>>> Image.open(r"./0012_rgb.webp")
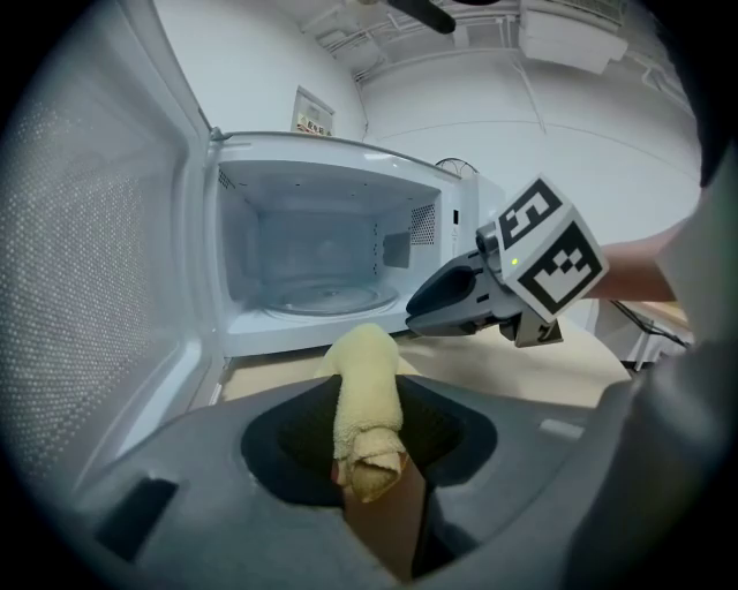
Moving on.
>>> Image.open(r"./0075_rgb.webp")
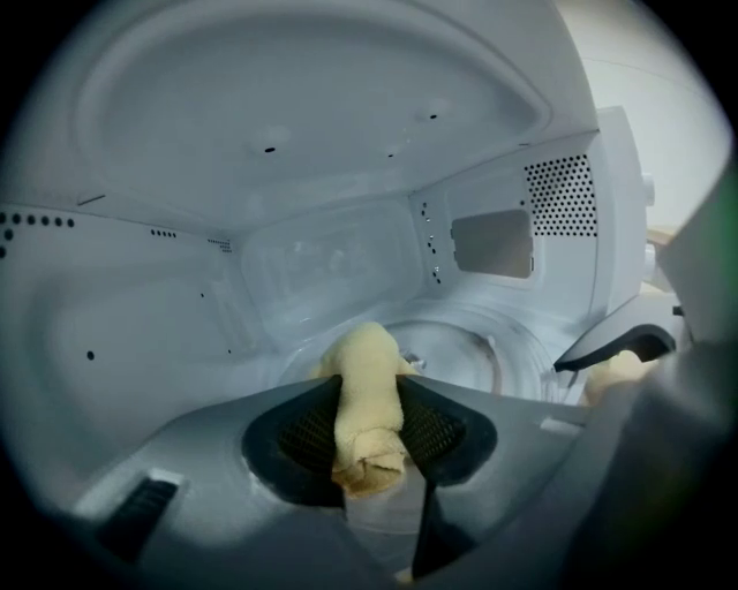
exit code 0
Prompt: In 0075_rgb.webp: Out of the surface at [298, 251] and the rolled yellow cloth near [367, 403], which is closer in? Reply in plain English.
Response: Of the two, the surface at [298, 251] and the rolled yellow cloth near [367, 403], the one nearest the camera is the rolled yellow cloth near [367, 403].

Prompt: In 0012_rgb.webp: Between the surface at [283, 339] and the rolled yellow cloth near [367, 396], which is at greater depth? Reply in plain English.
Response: Of the surface at [283, 339] and the rolled yellow cloth near [367, 396], the more remote from the camera is the surface at [283, 339].

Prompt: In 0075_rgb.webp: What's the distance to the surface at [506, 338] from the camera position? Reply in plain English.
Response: The distance from the camera to the surface at [506, 338] is 14.3 centimetres.

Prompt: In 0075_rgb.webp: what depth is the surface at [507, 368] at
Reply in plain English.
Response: The surface at [507, 368] sits 11.4 centimetres from the camera.

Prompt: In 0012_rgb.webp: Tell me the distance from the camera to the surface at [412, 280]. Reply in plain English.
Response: Along the camera's viewing axis, the surface at [412, 280] is 31.7 centimetres out.

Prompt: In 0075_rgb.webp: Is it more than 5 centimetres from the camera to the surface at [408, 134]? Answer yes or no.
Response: yes

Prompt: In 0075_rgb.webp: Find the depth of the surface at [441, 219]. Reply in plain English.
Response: The estimated depth of the surface at [441, 219] from the camera is 22.8 centimetres.

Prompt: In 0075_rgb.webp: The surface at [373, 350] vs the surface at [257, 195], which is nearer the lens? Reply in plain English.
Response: Comparing the surface at [373, 350] and the surface at [257, 195], the smaller distance from the camera belongs to the surface at [373, 350].

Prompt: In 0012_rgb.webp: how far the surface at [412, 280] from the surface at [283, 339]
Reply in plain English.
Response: The surface at [412, 280] and the surface at [283, 339] sit about 23.5 centimetres from each other.

